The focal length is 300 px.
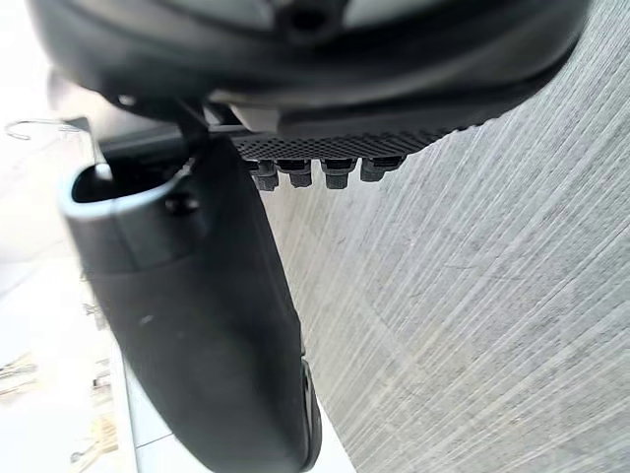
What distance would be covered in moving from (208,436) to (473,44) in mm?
91

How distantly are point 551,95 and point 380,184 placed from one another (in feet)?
1.482

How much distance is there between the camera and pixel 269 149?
9.0cm

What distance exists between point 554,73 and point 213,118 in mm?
72

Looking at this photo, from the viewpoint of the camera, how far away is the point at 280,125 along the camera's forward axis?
0.203 feet

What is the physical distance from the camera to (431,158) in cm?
76.0

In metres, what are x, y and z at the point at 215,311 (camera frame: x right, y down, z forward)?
(-0.019, 0.013, 0.054)

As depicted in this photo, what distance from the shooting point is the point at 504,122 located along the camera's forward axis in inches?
24.14

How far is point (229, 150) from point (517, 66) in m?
0.058

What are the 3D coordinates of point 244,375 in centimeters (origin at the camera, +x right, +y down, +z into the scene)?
(-1.5, 2.7, 5.9)

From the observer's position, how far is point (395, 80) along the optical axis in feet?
0.175

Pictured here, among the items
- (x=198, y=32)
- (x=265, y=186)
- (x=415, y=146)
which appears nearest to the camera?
(x=198, y=32)

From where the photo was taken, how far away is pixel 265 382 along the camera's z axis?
0.202 ft

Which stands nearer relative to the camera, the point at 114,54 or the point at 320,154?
the point at 114,54

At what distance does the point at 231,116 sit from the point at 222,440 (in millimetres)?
68

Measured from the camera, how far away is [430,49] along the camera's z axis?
0.050 meters

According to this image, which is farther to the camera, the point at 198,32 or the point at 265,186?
the point at 265,186

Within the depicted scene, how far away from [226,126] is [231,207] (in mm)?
20

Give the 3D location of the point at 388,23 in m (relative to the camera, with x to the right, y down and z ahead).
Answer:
(0.011, -0.034, 0.046)

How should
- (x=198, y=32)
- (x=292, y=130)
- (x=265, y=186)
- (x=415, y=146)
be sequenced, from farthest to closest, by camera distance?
1. (x=265, y=186)
2. (x=415, y=146)
3. (x=292, y=130)
4. (x=198, y=32)

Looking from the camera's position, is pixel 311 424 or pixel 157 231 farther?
pixel 311 424

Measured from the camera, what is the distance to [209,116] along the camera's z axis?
0.058m

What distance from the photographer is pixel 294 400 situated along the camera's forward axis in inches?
2.76
